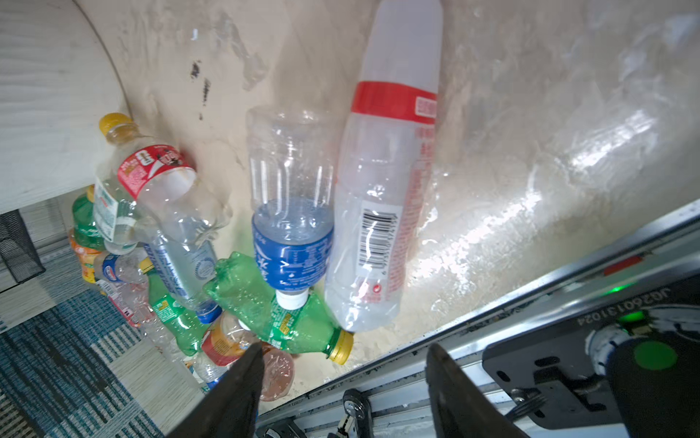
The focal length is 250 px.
I want the one farther from the camera, the surface at x=115, y=317 or the surface at x=168, y=189. Tell me briefly. Answer: My answer is the surface at x=115, y=317.
how much further is the surface at x=57, y=326 than the surface at x=327, y=16 from the cam
Round it. Tell me briefly. Answer: By about 49 cm.
Check whether the distance from the camera to the surface at x=222, y=125 exceeds 60 cm. Answer: no
What depth would a depth sensor at the camera report for the surface at x=279, y=308? Round it. Tell me briefly. Answer: Somewhere near 24 cm.
